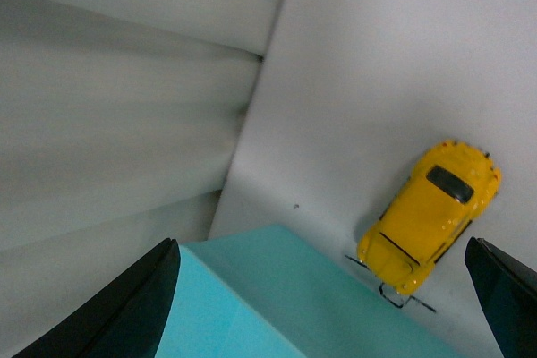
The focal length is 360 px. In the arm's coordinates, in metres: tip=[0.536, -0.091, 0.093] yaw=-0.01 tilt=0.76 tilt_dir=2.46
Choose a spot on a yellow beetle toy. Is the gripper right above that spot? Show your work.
Yellow beetle toy: pixel (430, 212)
Spot straight below the gripper: (430, 190)
Error right in the picture ~ 0.001 m
Error up in the picture ~ -0.012 m
Picture right, in the arm's axes = (cos(yaw), sin(yaw)) = (cos(-0.01), sin(-0.01)) = (1.000, -0.010)
Picture up, in the arm's axes = (-sin(yaw), cos(yaw)) = (0.010, 1.000)
Move = error right * picture right + error up * picture up = 0.001 * (1.000, -0.010) + (-0.012) * (0.010, 1.000) = (0.001, -0.012) m
Goal = tip + move = (0.536, -0.091) + (0.001, -0.012) = (0.537, -0.103) m
Distance to move = sqrt(0.001**2 + (-0.012)**2) = 0.012 m
Lined up (within 0.02 m)? 0.012 < 0.02, so yes
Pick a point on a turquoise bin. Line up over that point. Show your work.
Turquoise bin: pixel (285, 312)
Spot straight below the gripper: (430, 190)
Error right in the picture ~ -0.059 m
Error up in the picture ~ -0.069 m
Picture right, in the arm's axes = (cos(yaw), sin(yaw)) = (cos(-0.01), sin(-0.01)) = (1.000, -0.010)
Picture up, in the arm's axes = (-sin(yaw), cos(yaw)) = (0.010, 1.000)
Move = error right * picture right + error up * picture up = -0.059 * (1.000, -0.010) + (-0.069) * (0.010, 1.000) = (-0.060, -0.068) m
Goal = tip + move = (0.536, -0.091) + (-0.060, -0.068) = (0.476, -0.159) m
Distance to move = sqrt((-0.060)**2 + (-0.068)**2) = 0.091 m
Already lined up (within 0.02 m)? 0.091 >= 0.02, so no
